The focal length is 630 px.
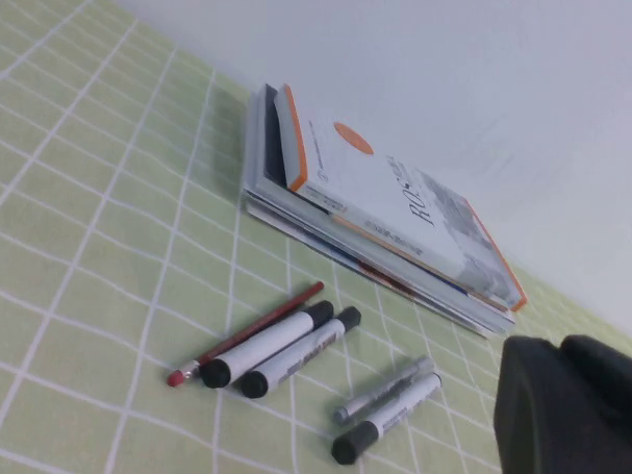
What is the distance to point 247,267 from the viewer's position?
44.4 centimetres

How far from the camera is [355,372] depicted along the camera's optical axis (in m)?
0.430

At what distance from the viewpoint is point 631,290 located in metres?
0.936

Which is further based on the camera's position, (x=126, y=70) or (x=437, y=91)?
(x=437, y=91)

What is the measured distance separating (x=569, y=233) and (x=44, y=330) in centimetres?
75.3

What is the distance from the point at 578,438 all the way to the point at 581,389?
16 millimetres

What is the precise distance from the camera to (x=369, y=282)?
1.802 ft

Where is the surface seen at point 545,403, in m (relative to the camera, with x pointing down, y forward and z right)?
(0.023, 0.087, 0.031)

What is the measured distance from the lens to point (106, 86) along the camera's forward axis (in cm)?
52.3

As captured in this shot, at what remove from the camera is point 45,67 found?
48.4 cm

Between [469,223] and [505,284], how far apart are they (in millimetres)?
101

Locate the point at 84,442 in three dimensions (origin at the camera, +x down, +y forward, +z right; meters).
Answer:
(0.086, 0.263, -0.097)

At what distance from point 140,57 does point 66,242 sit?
0.320m

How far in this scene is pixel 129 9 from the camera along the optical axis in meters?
0.695

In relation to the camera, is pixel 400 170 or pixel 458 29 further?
pixel 458 29

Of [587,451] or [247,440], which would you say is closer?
[587,451]

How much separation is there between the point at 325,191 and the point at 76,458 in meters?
0.285

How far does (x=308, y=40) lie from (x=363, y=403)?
461mm

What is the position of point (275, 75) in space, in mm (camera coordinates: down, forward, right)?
(-188, 738, -47)

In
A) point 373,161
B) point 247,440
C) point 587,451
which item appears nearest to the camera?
point 587,451

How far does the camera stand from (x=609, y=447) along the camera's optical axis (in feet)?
0.243

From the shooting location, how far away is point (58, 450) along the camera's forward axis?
25.3 centimetres

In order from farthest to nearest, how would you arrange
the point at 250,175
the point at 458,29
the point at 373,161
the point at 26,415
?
the point at 458,29
the point at 373,161
the point at 250,175
the point at 26,415
